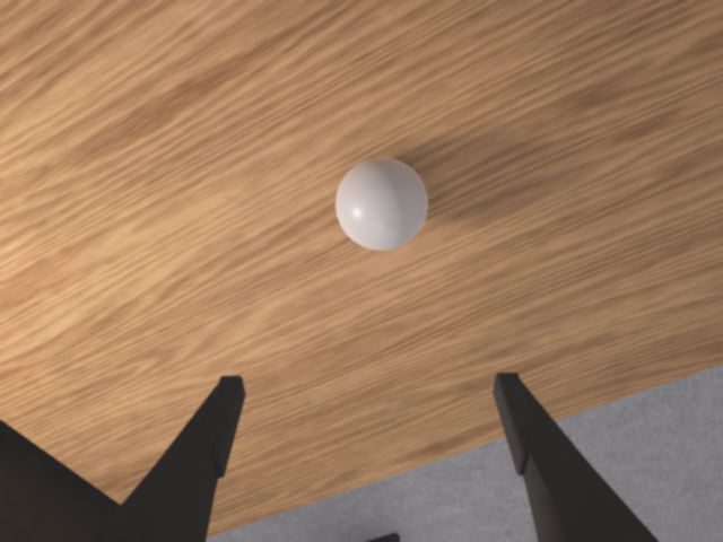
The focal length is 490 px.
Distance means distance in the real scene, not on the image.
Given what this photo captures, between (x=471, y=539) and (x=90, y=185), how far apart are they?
2.05 meters

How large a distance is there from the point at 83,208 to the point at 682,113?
1.516ft

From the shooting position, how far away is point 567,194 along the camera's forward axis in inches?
15.35

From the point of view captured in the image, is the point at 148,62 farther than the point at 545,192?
No

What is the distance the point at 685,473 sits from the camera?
1.74 metres

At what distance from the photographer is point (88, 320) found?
0.45 meters

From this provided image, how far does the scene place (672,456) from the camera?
5.541 ft

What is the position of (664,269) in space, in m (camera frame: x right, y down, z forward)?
(0.268, -0.001, 0.430)

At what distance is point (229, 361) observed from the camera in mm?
480

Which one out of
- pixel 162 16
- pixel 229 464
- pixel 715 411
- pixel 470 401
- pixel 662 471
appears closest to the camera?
pixel 162 16

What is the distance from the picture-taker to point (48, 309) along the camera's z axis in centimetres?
44.2

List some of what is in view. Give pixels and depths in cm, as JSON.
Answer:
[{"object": "ball", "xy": [382, 203], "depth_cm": 32.2}]

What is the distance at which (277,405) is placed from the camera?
515 mm

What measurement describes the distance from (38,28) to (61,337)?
271mm

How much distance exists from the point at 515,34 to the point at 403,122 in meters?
0.09

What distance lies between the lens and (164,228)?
0.40 metres

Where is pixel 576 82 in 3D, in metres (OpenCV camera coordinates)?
(0.152, -0.132, 0.344)

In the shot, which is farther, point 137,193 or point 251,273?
point 251,273
